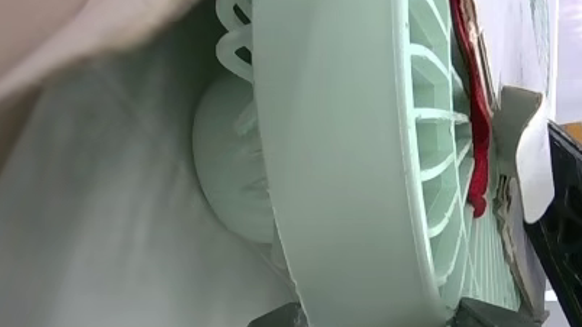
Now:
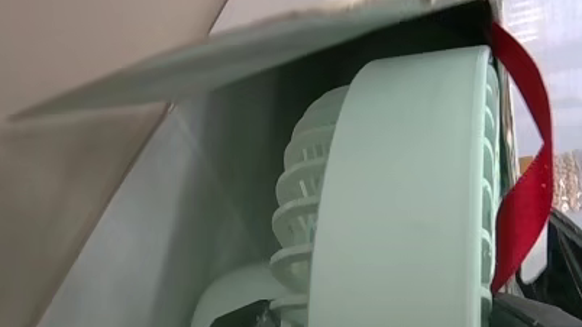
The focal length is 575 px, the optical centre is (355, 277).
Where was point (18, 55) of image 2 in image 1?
out of view
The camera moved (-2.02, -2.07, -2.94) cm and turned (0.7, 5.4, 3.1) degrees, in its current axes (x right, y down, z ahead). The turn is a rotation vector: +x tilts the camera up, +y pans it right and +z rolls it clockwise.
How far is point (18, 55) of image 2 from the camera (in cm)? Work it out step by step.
Match in image 1: out of view, so can't triangulate
Depth ~ 11.2 cm
